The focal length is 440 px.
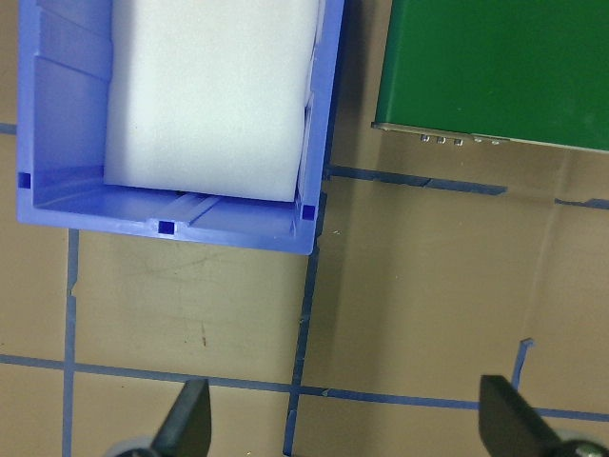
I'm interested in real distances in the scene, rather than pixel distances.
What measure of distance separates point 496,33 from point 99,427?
1.794 feet

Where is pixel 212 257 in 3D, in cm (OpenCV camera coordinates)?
(-9.7, 2.9, 44.7)

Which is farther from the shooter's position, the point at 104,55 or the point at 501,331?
the point at 501,331

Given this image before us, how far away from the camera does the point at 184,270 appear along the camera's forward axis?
0.45 metres

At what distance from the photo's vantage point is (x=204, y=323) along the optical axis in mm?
460

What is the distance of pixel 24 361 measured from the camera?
1.528ft

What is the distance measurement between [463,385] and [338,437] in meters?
0.15

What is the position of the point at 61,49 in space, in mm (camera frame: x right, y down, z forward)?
(-173, -126, 307)

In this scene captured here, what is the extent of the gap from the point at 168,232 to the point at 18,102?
0.13 metres

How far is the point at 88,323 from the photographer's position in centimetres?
45.8

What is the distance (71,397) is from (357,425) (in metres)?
0.31

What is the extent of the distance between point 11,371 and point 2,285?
9.7 centimetres

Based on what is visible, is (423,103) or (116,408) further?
(116,408)

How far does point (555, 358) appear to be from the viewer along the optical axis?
0.47 metres

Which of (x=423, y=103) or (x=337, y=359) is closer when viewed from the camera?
(x=423, y=103)

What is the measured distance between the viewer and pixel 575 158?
433mm

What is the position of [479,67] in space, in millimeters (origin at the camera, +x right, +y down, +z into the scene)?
(137, -130, 352)

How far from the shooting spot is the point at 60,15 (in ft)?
0.99

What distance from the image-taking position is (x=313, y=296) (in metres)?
0.46

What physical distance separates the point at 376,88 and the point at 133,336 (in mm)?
352

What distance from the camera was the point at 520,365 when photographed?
0.48 m
